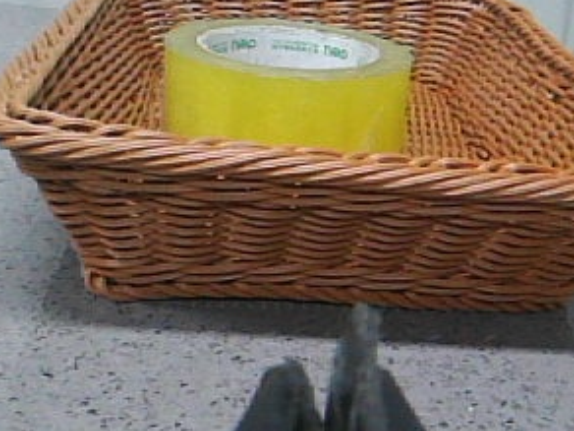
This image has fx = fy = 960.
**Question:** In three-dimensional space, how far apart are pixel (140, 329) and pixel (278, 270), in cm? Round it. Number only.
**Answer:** 5

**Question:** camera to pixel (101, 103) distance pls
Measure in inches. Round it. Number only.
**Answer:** 17

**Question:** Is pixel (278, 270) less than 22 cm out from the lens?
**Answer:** no

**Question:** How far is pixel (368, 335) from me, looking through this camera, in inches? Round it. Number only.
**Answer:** 5

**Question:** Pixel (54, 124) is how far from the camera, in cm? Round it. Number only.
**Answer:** 29

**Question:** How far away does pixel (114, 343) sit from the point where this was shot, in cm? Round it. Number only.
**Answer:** 31

